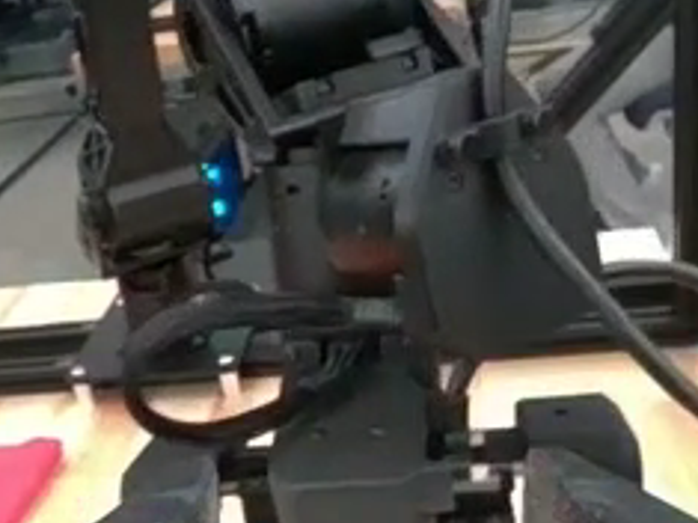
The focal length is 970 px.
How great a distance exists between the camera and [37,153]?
4192 mm

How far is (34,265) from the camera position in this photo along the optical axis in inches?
122.58

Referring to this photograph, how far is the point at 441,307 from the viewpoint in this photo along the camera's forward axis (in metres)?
0.256

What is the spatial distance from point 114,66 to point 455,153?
33.7cm

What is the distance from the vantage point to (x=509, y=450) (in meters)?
0.347

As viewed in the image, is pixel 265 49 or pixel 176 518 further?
pixel 265 49

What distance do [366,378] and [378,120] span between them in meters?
0.090

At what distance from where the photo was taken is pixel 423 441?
0.296 meters

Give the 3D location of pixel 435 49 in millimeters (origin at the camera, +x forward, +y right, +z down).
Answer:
(322, 27, -69)

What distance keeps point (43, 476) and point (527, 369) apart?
0.314 metres

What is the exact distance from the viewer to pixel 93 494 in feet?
1.844

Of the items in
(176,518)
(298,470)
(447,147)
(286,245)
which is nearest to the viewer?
(176,518)

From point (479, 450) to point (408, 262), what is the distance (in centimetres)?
11.6

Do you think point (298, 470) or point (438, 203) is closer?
point (438, 203)

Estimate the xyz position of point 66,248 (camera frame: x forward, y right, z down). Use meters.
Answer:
(3.206, -0.961, -0.043)

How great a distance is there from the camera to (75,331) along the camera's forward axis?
73.6 cm

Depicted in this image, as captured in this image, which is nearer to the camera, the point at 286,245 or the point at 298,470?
the point at 298,470

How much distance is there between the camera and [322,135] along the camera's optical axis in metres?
0.299

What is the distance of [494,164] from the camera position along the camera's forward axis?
25.9cm

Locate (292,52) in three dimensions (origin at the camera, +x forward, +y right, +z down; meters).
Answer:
(0.309, -0.019, -0.066)

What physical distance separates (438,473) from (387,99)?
0.365 ft

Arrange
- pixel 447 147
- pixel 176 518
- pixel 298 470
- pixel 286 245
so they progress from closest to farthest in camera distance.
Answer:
pixel 176 518
pixel 447 147
pixel 298 470
pixel 286 245

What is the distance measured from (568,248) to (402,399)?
0.268 feet
